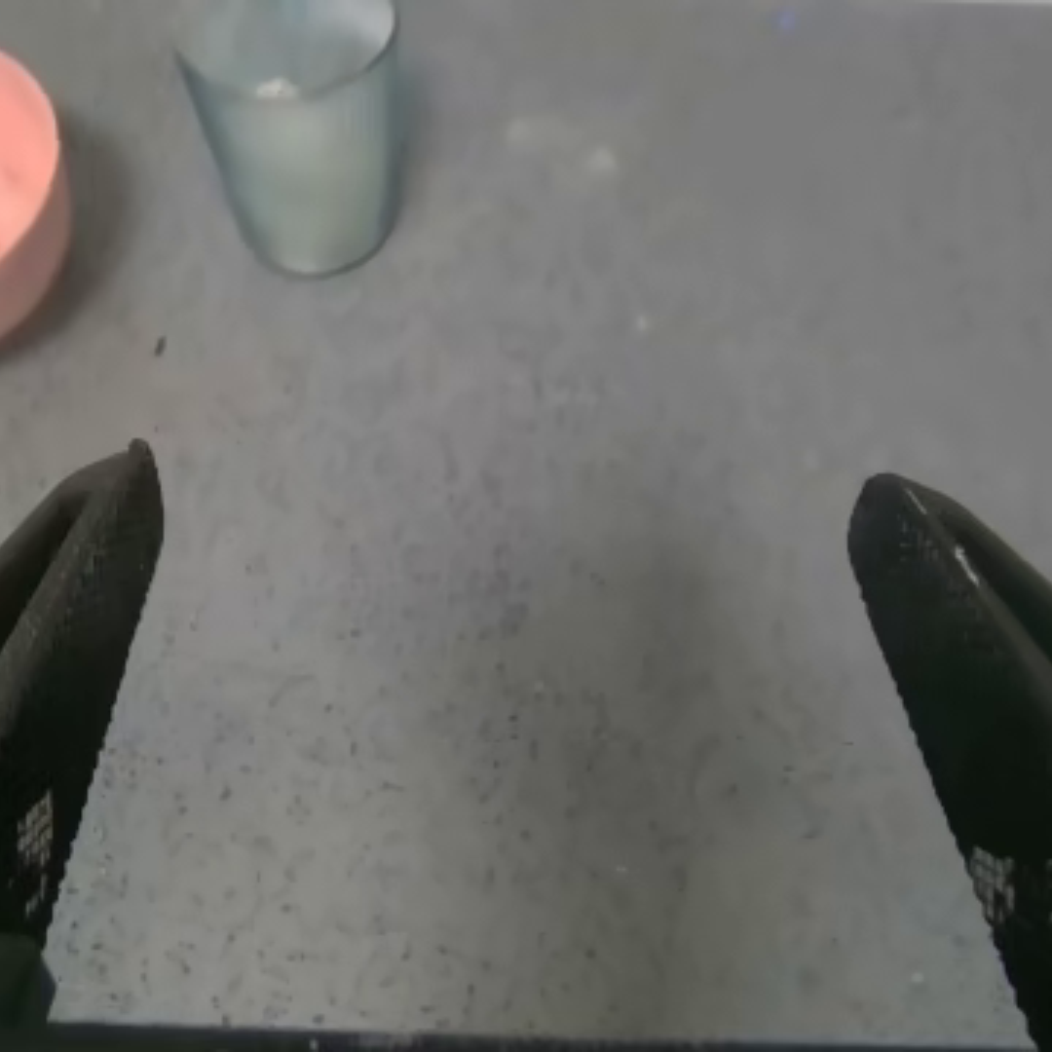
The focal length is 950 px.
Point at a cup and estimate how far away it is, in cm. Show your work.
Location: (287, 132)
Endpoints: (206, 138), (393, 138)
Size in the image = 393 - 206 = 187 px
Actual size: about 7.2 cm
Distance from the camera = focal length * actual size / size in the image = 950 * 7.2 / 187 = 36.6 cm
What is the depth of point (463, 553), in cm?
37.7
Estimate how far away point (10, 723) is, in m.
0.081
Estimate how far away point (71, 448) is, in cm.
39.7
